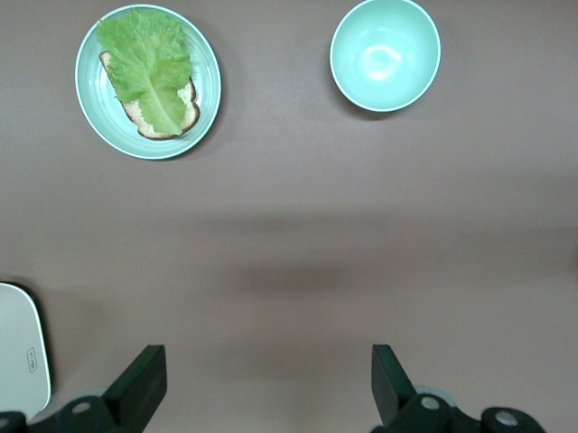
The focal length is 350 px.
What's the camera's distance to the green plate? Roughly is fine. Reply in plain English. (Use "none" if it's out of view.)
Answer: About 486 millimeters from the camera.
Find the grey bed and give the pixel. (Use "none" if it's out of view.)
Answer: none
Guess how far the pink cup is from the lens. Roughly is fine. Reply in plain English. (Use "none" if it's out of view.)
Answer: none
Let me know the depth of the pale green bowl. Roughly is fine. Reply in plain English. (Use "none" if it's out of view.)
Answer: Depth: 466 millimeters.
